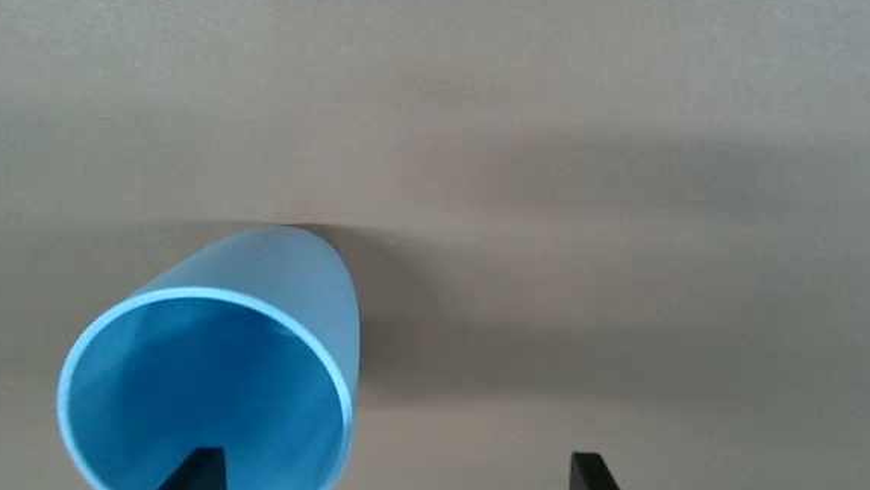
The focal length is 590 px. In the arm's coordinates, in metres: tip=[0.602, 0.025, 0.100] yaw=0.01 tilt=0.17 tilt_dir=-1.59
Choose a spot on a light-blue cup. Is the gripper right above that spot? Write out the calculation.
Light-blue cup: pixel (231, 354)
Spot straight below the gripper: (415, 325)
Gap right in the picture ≈ -0.075 m
Gap up in the picture ≈ -0.002 m
Picture right, in the arm's axes = (cos(yaw), sin(yaw)) = (cos(0.01), sin(0.01)) = (1.000, 0.010)
Picture up, in the arm's axes = (-sin(yaw), cos(yaw)) = (-0.010, 1.000)
Move = gap right × picture right + gap up × picture up = -0.075 × (1.000, 0.010) + (-0.002) × (-0.010, 1.000) = (-0.075, -0.003) m
New position = tip + move = (0.602, 0.025) + (-0.075, -0.003) = (0.527, 0.022) m
Length of the move = √((-0.075)² + (-0.003)²) = 0.075 m
Lined up (within 0.02 m)? 0.075 ≥ 0.02, so no
